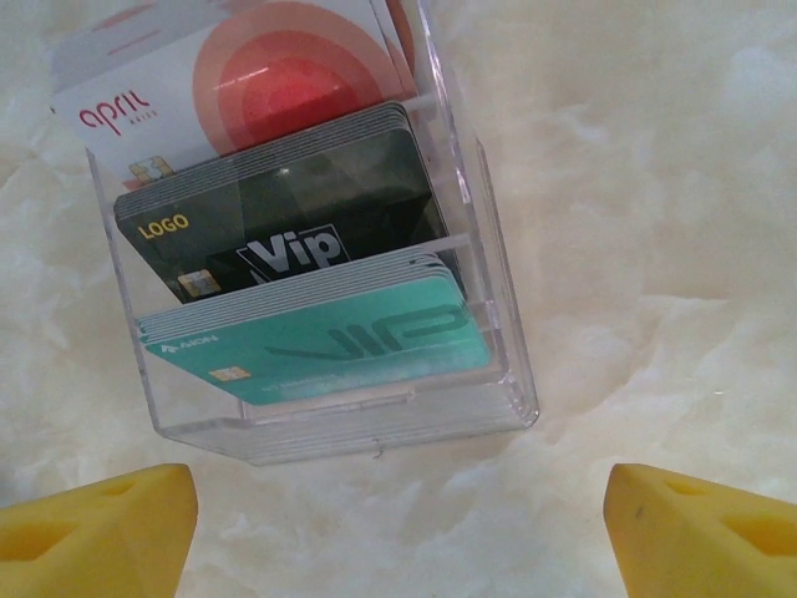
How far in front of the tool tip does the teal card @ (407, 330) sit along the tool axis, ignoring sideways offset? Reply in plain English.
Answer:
The teal card @ (407, 330): 45 millimetres.
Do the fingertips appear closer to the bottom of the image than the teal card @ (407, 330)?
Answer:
Yes.
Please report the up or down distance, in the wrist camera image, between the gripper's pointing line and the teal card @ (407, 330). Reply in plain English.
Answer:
Just 10 millimetres up.
